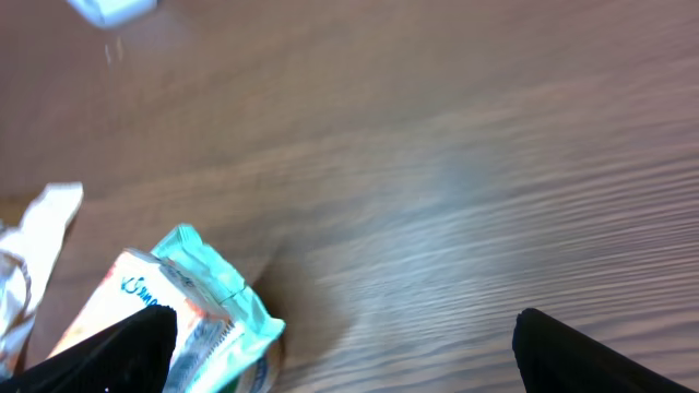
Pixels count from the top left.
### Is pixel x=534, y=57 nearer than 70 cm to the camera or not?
yes

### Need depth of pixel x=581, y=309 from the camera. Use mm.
217 mm

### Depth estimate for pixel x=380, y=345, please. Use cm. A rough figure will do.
24 cm

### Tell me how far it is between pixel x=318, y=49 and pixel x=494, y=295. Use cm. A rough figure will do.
26 cm

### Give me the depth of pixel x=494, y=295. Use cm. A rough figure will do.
23 cm

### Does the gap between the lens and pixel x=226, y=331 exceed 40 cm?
no

